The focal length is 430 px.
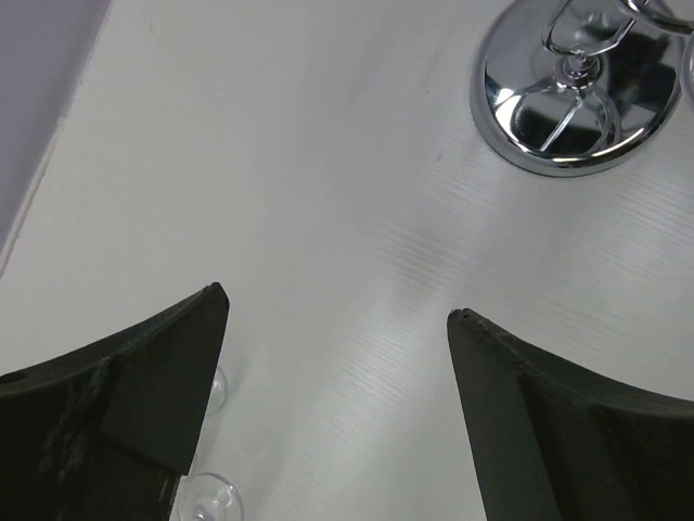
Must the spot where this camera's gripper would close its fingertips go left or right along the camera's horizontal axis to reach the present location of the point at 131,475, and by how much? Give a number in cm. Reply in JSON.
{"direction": "left", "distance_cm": 3.9}

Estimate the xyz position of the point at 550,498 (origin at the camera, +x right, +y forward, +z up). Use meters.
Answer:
(0.037, 0.077, -0.043)

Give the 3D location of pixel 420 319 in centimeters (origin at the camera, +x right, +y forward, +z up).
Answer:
(5.8, 35.2, -4.5)

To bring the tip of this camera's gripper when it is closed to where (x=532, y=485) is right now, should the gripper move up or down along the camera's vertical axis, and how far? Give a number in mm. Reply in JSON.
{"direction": "down", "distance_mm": 25}

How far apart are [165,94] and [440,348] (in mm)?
357

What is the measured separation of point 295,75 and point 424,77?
0.12 metres

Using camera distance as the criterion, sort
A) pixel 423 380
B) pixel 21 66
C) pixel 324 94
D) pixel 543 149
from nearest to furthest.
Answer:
1. pixel 543 149
2. pixel 423 380
3. pixel 324 94
4. pixel 21 66

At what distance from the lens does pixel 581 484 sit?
6.7 cm

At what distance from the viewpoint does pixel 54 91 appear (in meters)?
0.44

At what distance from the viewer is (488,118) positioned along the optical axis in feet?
1.09

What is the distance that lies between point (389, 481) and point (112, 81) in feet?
1.55

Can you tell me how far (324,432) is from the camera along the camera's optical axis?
1.217 ft

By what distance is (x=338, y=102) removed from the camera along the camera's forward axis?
372mm

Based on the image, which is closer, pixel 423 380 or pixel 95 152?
pixel 423 380

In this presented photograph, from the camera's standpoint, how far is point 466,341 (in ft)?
0.41

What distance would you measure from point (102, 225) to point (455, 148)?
35.7cm

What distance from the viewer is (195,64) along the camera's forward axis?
41.0 centimetres

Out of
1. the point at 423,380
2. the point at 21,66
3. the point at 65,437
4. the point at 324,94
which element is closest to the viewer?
the point at 65,437

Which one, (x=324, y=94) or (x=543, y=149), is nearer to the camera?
(x=543, y=149)

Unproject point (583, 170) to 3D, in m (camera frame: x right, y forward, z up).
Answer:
(0.175, 0.314, 0.071)

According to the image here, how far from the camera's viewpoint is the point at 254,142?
15.44 inches

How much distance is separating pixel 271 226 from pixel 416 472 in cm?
24.6

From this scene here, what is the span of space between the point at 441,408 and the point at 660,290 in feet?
0.61

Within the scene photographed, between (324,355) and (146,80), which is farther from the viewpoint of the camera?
(146,80)

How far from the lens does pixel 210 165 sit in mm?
404

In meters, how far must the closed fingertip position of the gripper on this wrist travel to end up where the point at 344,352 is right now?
0.23

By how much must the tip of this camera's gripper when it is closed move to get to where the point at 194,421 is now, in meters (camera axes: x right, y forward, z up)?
(-0.039, -0.025, -0.027)
